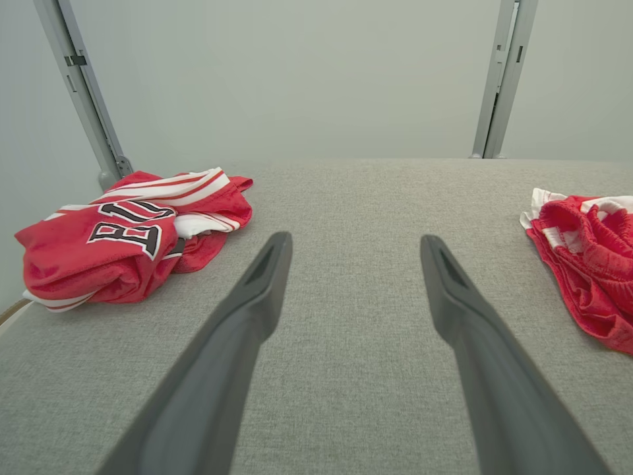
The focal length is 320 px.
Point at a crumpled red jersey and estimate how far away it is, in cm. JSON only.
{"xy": [129, 231], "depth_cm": 23.8}
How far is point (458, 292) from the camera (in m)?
0.082
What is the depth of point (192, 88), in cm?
78.8
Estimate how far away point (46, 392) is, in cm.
20.1
